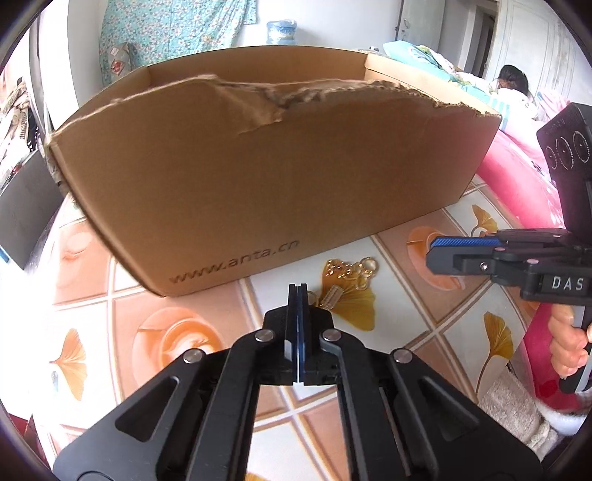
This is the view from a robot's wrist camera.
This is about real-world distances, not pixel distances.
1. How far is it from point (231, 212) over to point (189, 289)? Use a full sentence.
Measured point to point, point (231, 212) and point (189, 289) are 0.064 metres apart.
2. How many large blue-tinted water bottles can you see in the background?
Just one
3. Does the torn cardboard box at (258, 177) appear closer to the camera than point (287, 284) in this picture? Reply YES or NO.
YES
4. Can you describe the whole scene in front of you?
An open brown cardboard box with a ragged top edge sits on a surface with a tile pattern of leaves and orange designs, and a small gold-coloured chain-like item lies in front of it. My black gripper is at the bottom, and a hand is holding another black device on the right. Behind the box is a room with a blue floral cloth, a water bottle and a person's dark-haired head near some bright fabrics.
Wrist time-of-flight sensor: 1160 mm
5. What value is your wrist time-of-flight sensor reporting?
My wrist time-of-flight sensor is reporting 1160 mm.
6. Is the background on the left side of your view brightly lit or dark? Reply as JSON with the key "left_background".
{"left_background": "brightly lit"}
